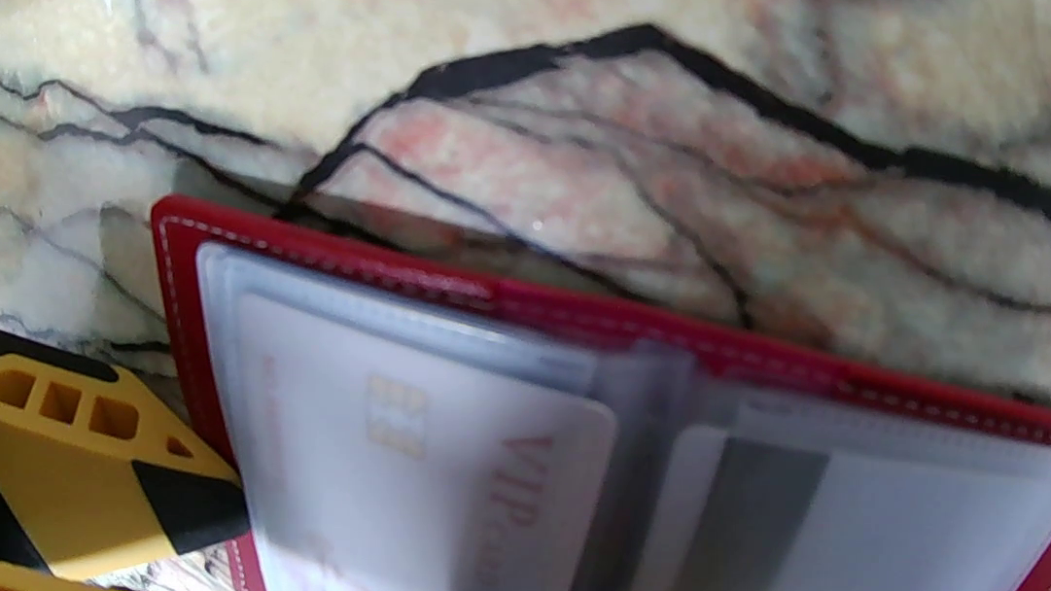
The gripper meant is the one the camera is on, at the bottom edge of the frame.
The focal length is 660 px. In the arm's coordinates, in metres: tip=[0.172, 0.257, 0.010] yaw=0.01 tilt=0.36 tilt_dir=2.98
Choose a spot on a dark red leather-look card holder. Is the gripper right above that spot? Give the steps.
Dark red leather-look card holder: pixel (185, 223)
Where the gripper would land: (522, 588)
Gap right in the picture ~ -0.054 m
Gap up in the picture ~ 0.052 m
Picture right, in the arm's axes = (cos(yaw), sin(yaw)) = (cos(0.01), sin(0.01)) = (1.000, 0.010)
Picture up, in the arm's axes = (-sin(yaw), cos(yaw)) = (-0.010, 1.000)
Move = gap right * picture right + gap up * picture up = -0.054 * (1.000, 0.010) + 0.052 * (-0.010, 1.000) = (-0.055, 0.051) m
New position = tip + move = (0.172, 0.257) + (-0.055, 0.051) = (0.117, 0.308) m
Length of the move = sqrt((-0.055)**2 + 0.051**2) = 0.075 m
Lined up (within 0.02 m)? 0.075 >= 0.02, so no
